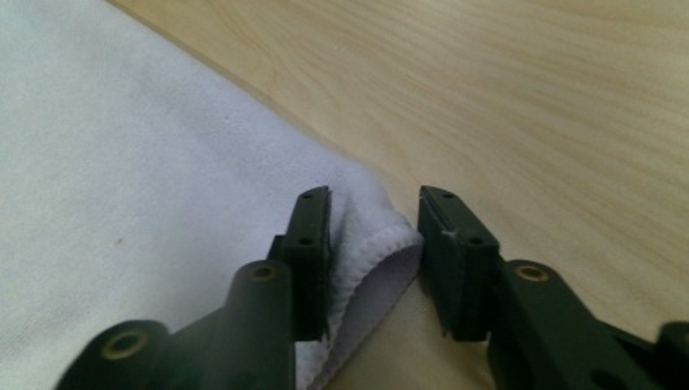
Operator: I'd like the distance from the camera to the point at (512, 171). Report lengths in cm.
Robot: Looking through the camera, the point at (512, 171) is about 12.6 cm away.
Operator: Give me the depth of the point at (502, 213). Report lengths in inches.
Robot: The range from the camera to the point at (502, 213) is 4.8 in.
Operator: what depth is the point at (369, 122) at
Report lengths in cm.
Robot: The point at (369, 122) sits 14.9 cm from the camera.
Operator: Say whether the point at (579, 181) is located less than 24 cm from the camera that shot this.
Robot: yes
